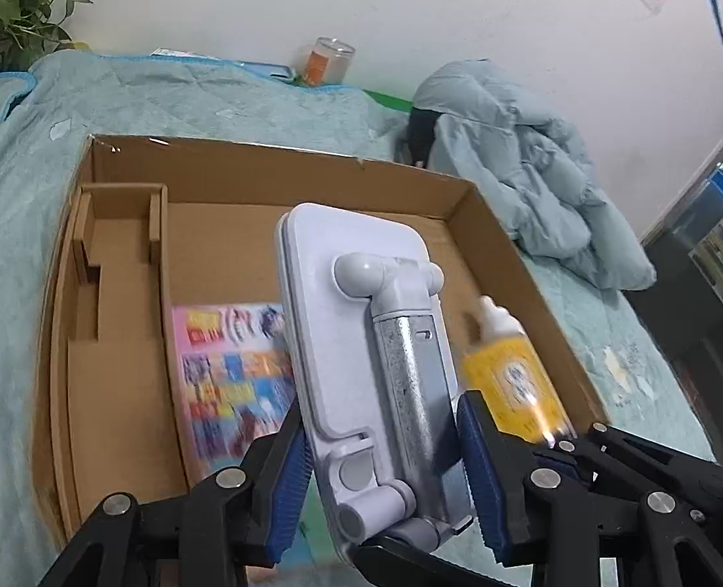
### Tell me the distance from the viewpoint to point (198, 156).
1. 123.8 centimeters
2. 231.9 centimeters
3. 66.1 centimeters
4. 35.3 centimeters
4. 35.3 centimeters

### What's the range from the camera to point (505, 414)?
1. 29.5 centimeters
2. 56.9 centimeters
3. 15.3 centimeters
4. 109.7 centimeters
1. 29.5 centimeters

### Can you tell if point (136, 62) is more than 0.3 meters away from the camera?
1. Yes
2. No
1. Yes

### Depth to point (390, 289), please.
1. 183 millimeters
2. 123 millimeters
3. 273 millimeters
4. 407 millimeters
2. 123 millimeters

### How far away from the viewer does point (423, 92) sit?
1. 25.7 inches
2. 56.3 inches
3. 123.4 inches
1. 25.7 inches

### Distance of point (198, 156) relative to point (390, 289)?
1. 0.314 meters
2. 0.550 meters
1. 0.314 meters

